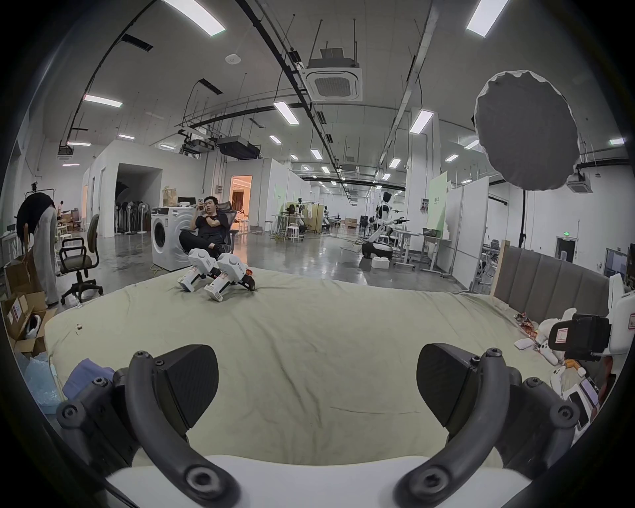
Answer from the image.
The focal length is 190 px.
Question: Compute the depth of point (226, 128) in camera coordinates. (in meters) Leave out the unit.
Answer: 5.562

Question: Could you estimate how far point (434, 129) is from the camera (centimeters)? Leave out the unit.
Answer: 453.7

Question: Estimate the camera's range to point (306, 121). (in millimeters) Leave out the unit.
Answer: 5311

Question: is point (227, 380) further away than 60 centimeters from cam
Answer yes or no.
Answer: No.

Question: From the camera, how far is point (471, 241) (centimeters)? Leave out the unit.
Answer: 234.8

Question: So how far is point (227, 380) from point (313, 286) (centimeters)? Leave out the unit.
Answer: 65.8

